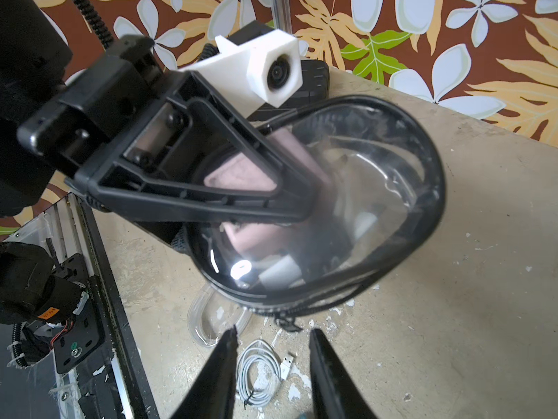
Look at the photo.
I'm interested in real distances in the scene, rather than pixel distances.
the point at [477, 96] to the point at [290, 287] dist:
58.5cm
the point at [548, 108] depth value:
40.3cm
3D dist the point at [548, 108] to the point at [201, 234]:
59.1cm
the point at [315, 163] depth estimate:
9.7cm
depth reading for the point at [201, 234]:
9.2cm
